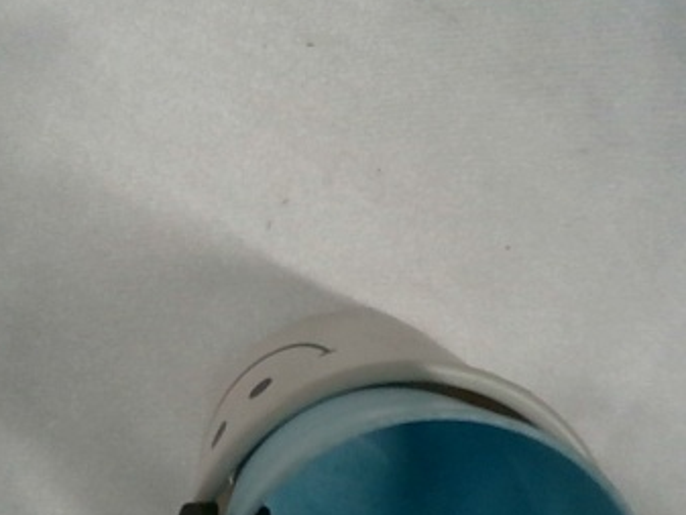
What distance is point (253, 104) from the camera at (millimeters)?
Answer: 231
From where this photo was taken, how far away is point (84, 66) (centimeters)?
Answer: 22.2
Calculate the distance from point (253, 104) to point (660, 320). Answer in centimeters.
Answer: 14.4
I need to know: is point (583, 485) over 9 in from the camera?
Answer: No
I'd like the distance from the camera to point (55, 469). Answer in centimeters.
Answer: 23.3
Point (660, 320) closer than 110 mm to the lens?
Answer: No
